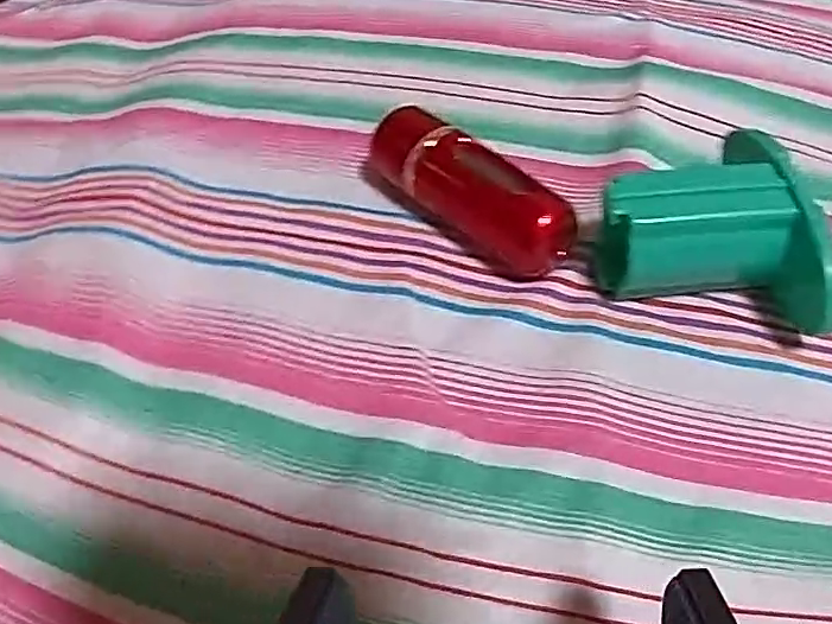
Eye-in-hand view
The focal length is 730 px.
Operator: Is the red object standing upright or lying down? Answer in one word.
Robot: Lying
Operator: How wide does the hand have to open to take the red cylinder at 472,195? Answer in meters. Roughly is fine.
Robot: Close to 0.03m.
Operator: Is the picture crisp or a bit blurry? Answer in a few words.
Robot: A bit blurry
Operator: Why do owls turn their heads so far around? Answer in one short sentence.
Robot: Their eyes can barely move in their sockets, so they turn their heads to look around.
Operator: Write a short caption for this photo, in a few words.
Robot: Red and green objects on striped fabric
